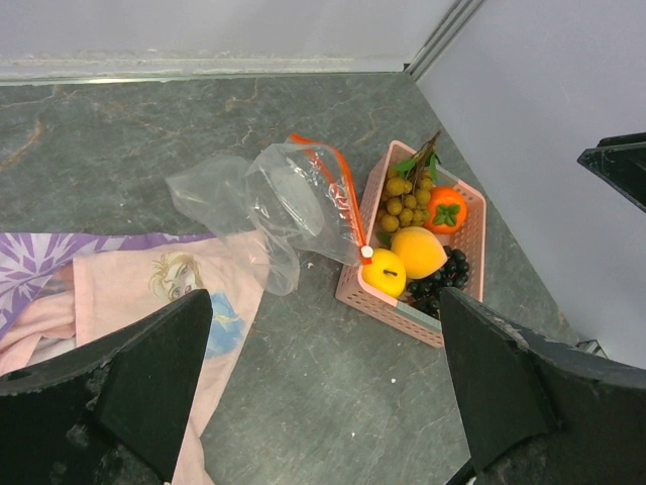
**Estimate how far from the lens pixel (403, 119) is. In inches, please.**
33.3 inches

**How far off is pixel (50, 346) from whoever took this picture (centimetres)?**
38.0 centimetres

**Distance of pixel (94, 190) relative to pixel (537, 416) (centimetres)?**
52.8 centimetres

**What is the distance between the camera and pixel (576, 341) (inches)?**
31.5 inches

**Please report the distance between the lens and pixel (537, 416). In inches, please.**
3.1 inches

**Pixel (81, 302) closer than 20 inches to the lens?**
Yes

